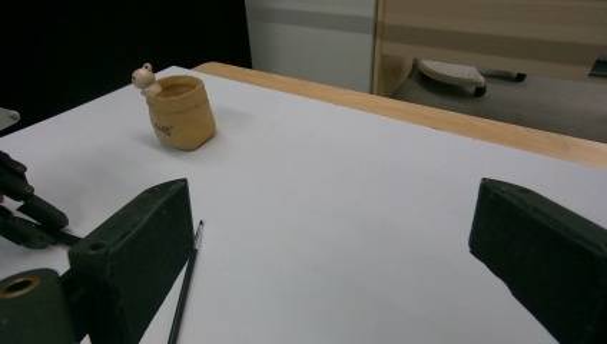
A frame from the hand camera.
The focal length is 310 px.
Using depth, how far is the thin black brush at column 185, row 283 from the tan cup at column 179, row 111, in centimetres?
21.3 cm
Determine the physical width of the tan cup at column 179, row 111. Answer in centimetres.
7.8 cm
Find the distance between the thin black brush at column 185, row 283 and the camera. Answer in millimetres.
255 mm
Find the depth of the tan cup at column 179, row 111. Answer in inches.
14.9 in
